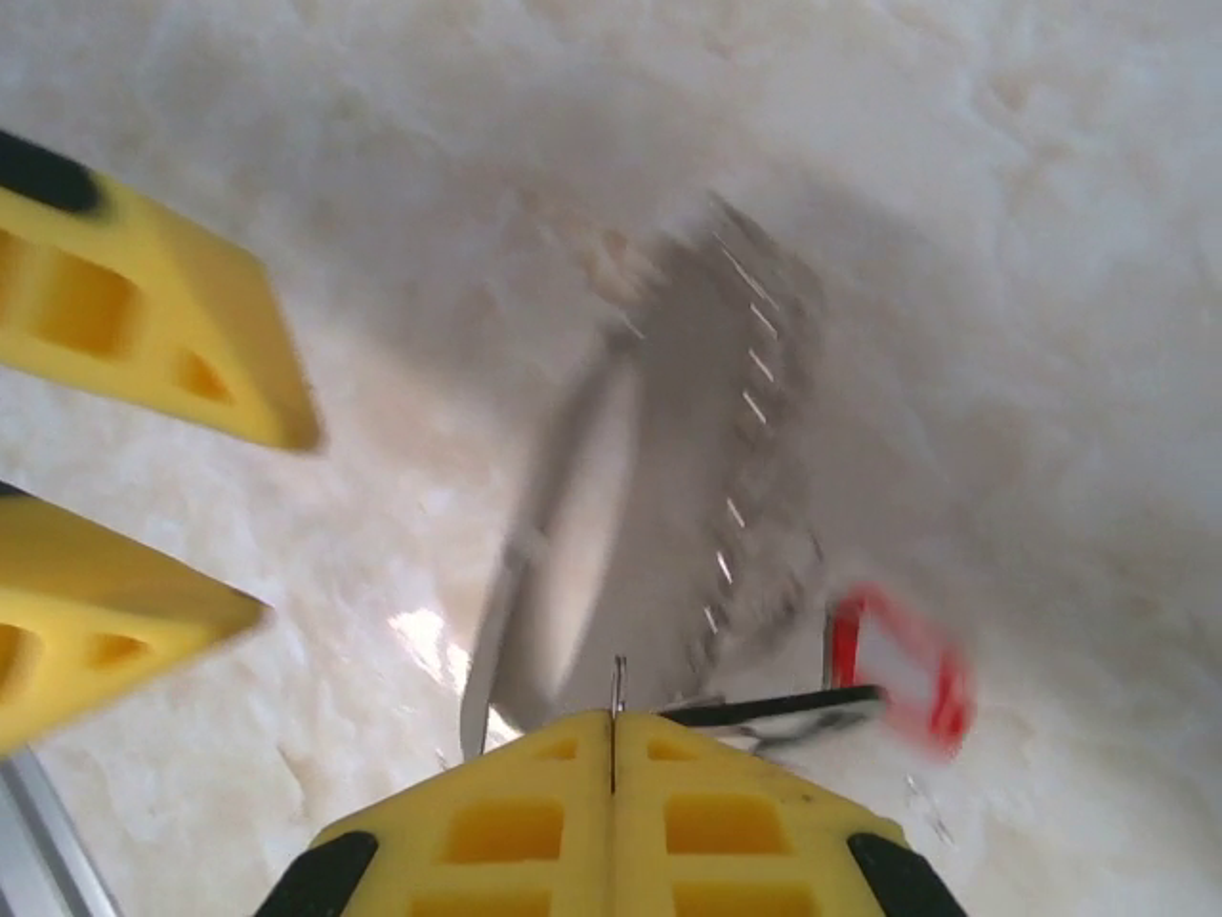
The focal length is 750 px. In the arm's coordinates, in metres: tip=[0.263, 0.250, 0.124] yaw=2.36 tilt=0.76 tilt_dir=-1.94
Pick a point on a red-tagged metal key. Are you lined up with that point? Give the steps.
Red-tagged metal key: pixel (913, 679)
Spot straight below the gripper: (756, 696)
Error right in the image ~ 0.036 m
Error up in the image ~ 0.003 m
Image right, in the arm's axes = (cos(yaw), sin(yaw)) = (cos(2.36), sin(2.36)) = (-0.710, 0.704)
Image up, in the arm's axes = (-sin(yaw), cos(yaw)) = (-0.704, -0.710)
Move = error right * image right + error up * image up = 0.036 * (-0.710, 0.704) + 0.003 * (-0.704, -0.710) = (-0.028, 0.023) m
Target = tip + move = (0.263, 0.250) + (-0.028, 0.023) = (0.235, 0.273) m
Distance to move = sqrt((-0.028)**2 + 0.023**2) = 0.036 m
Lined up (within 0.02 m)? 0.036 >= 0.02, so no
